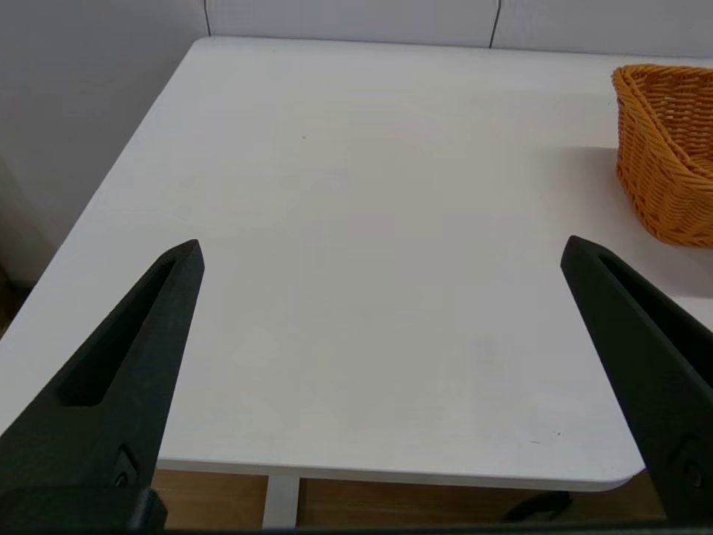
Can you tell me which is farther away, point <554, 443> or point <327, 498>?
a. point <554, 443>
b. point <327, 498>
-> b
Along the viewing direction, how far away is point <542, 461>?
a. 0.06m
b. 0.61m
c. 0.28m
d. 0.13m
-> c
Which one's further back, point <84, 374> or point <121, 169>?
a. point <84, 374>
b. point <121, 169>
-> b
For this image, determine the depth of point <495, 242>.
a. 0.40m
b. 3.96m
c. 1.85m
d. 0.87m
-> a
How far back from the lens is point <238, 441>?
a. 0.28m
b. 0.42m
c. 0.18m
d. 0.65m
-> a
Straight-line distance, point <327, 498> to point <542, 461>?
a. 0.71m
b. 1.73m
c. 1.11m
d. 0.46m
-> a
